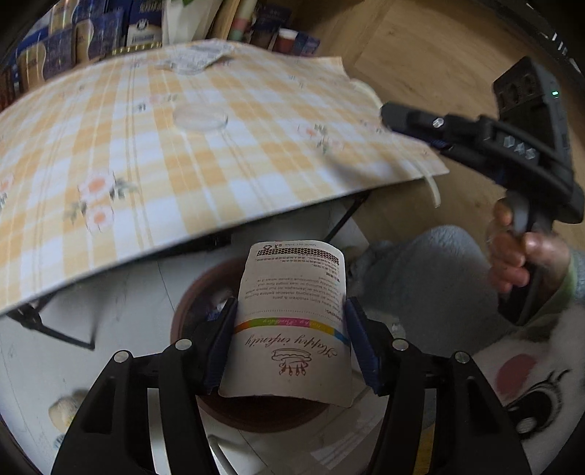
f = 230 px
Operator: Has point (134,145) got more than 38 cm of space between it and the camera? Return a boolean.
Robot: False
Operator: Has point (399,79) got more than 30 cm of space between it and the camera? Return a boolean.
Robot: True
Operator: Has point (212,425) got more than 30 cm of space between it and the camera? Return a boolean.
Robot: True
Operator: Has point (193,314) got more than 20 cm of space between it and the camera? Return a boolean.
Robot: True
